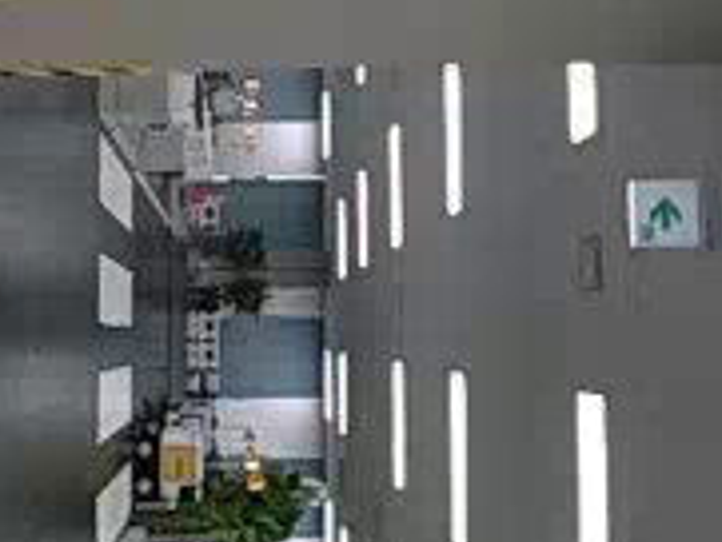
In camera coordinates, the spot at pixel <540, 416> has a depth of 4.91 metres.
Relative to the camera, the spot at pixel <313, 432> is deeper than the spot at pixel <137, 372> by 3.12 metres.
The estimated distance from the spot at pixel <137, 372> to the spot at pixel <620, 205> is 6.16 metres.
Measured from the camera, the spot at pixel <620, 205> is 3.97 metres away.
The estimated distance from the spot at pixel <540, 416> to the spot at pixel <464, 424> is 1.56 metres.
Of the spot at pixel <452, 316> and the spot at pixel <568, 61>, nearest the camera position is the spot at pixel <568, 61>.
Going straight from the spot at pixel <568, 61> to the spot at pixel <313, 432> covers 9.59 metres.
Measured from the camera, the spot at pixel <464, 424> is 6.43 metres away.
